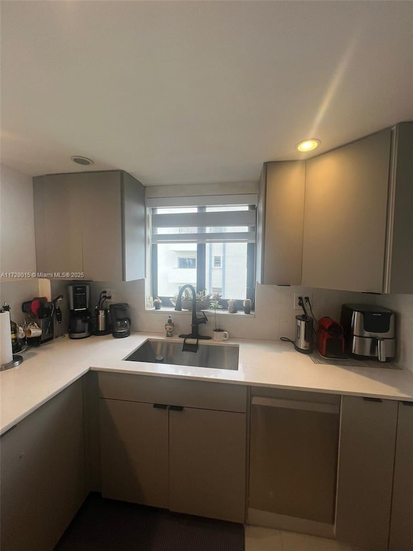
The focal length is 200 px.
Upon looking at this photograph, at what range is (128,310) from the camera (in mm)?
1858

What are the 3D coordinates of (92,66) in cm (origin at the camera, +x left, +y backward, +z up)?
(39, -70, 71)

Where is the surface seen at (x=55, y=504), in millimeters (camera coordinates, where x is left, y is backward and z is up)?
(787, -1065, -1194)

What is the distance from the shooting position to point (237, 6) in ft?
1.73

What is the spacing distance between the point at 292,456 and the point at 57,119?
6.92 ft

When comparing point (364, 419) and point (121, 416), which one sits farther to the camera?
point (121, 416)

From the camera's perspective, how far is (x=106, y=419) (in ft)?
4.14

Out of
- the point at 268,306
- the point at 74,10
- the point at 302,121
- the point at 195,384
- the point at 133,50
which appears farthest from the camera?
the point at 268,306

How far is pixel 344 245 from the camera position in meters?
1.17

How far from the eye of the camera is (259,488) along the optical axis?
3.79 feet

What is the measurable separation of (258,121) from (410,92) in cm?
57

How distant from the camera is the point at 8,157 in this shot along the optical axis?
133 centimetres

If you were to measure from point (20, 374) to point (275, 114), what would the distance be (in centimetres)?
188

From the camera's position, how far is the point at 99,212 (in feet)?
5.06

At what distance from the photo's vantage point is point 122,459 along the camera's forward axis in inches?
49.3

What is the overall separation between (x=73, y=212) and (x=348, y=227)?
1888mm

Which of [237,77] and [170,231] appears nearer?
[237,77]

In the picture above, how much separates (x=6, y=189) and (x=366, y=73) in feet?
6.95

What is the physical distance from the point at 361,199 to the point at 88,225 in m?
1.80

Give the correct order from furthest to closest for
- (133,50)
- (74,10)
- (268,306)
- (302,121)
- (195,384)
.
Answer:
1. (268,306)
2. (195,384)
3. (302,121)
4. (133,50)
5. (74,10)

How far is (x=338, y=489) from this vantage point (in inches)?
42.4

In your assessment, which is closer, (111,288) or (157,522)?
(157,522)

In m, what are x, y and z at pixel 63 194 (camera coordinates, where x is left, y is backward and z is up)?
(1.10, -1.57, 0.63)
